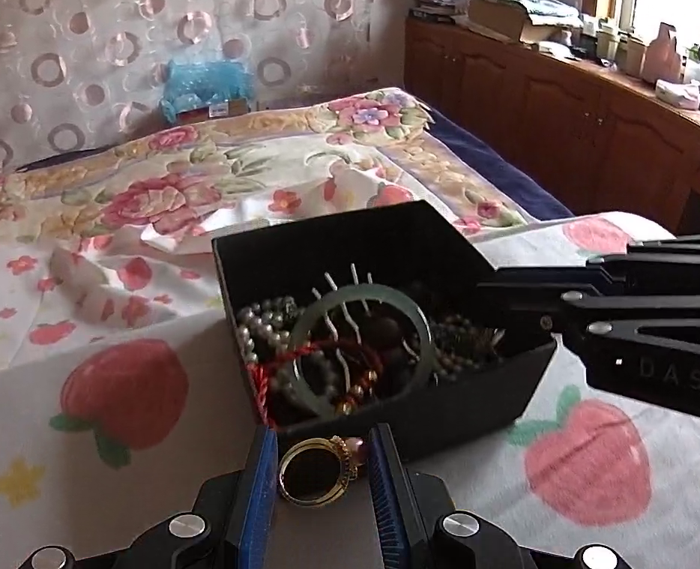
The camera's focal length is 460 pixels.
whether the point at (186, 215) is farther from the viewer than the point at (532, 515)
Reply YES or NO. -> YES
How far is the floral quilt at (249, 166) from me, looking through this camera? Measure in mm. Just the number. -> 1064
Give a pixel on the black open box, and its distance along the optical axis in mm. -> (474, 413), 191 mm
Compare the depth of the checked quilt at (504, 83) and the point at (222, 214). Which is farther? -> Not found
